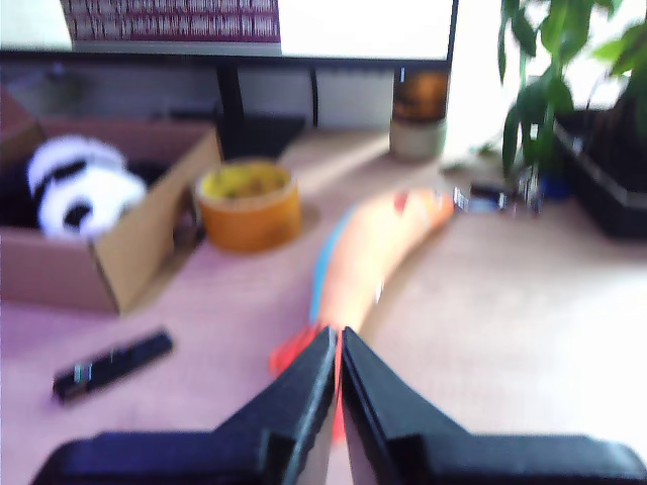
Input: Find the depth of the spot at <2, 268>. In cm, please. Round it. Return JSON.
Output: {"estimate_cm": 32}
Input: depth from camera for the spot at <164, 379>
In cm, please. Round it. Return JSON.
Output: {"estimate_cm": 29}
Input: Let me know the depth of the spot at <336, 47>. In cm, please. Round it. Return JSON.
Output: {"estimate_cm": 45}
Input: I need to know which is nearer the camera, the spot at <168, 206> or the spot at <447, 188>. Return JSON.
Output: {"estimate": "spot at <168, 206>"}
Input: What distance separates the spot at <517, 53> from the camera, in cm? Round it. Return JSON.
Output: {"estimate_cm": 46}
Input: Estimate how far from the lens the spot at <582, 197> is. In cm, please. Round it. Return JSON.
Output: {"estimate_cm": 43}
